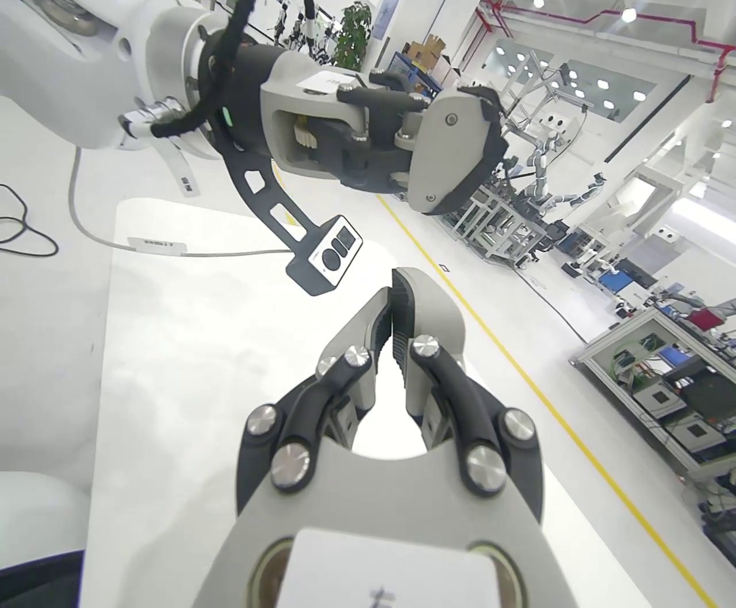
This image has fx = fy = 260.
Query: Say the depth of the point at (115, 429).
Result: 23.1 cm
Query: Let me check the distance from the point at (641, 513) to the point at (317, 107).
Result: 268.1 cm
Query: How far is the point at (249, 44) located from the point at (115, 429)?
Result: 32.6 cm
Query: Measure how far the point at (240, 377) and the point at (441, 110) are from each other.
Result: 35.3 cm
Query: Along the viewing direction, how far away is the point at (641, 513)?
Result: 160.7 cm
